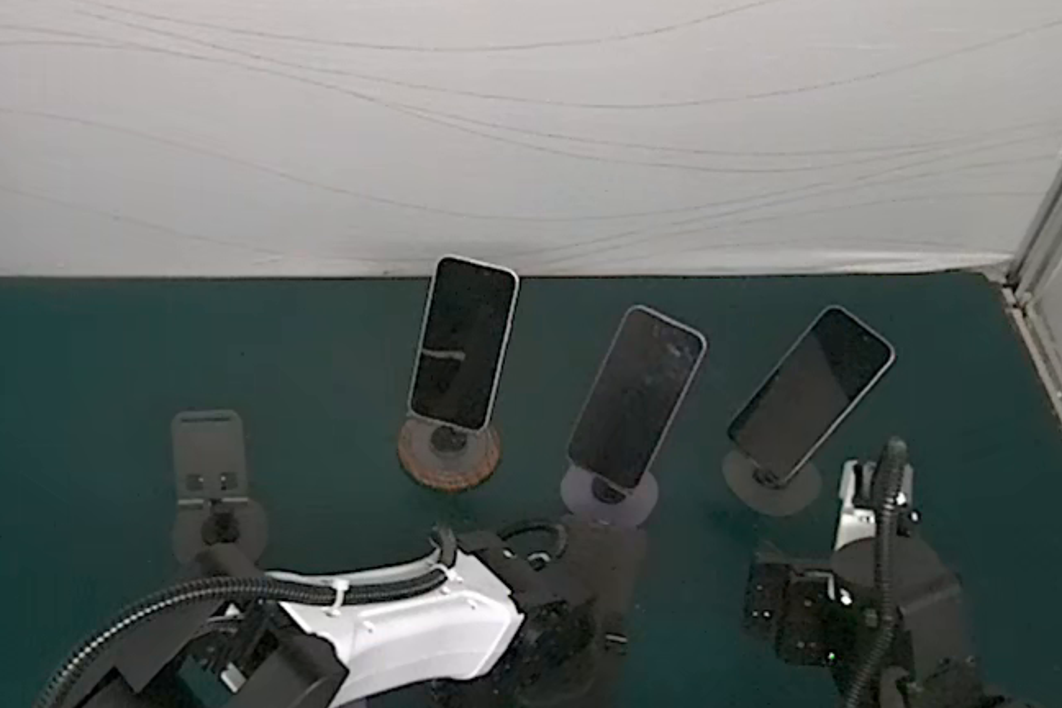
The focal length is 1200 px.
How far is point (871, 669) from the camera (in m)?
0.662
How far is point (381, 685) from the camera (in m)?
0.598
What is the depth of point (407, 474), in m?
1.092
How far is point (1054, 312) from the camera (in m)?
1.285
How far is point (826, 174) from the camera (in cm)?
118.6
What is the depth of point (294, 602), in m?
0.567
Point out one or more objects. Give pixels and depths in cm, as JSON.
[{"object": "phone on wooden stand", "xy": [476, 302], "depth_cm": 102.1}, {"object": "grey round stand", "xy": [218, 531], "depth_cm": 105.8}, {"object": "wooden round stand", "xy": [444, 461], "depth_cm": 110.1}]
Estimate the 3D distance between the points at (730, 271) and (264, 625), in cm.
84.6
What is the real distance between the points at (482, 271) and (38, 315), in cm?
49.3
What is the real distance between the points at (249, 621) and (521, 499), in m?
0.541
